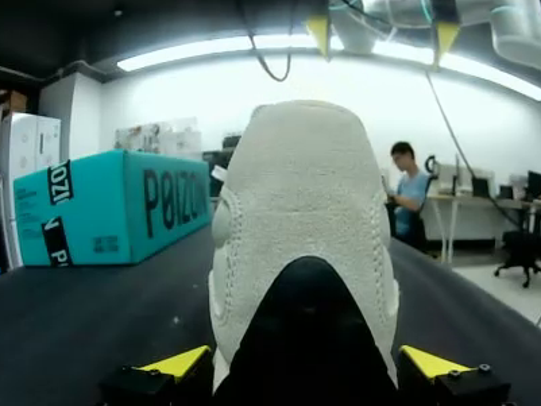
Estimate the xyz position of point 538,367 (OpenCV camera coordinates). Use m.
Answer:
(0.153, 0.087, 0.086)

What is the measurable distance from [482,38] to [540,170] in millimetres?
2276

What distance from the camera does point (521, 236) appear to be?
1.99 metres

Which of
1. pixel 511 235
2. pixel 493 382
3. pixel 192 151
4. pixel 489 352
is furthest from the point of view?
pixel 192 151

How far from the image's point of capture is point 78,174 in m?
0.35

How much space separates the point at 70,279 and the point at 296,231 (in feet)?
1.19

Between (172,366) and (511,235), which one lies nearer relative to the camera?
(172,366)

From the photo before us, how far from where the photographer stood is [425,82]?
10.217ft

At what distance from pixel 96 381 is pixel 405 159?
229.5 centimetres

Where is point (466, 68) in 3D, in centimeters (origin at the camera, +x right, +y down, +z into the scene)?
(237.8, -188.8, 274.1)

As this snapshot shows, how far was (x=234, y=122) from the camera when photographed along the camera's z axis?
3.31m

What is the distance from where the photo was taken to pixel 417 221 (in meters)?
2.05

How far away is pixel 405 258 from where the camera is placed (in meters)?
0.34

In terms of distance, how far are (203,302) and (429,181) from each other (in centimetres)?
217.0

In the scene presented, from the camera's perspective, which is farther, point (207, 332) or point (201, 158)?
point (201, 158)

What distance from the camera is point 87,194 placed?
0.35 metres

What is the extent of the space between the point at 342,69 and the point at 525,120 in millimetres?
2999

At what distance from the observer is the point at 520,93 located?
294.6 cm

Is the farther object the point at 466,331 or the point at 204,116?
the point at 204,116

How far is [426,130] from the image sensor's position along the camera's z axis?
123.66 inches

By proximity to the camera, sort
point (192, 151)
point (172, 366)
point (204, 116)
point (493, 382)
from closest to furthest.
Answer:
point (493, 382)
point (172, 366)
point (192, 151)
point (204, 116)

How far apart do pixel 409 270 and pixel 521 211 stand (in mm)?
3945

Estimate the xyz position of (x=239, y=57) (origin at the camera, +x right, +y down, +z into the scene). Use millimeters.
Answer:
(-437, -1867, 3289)
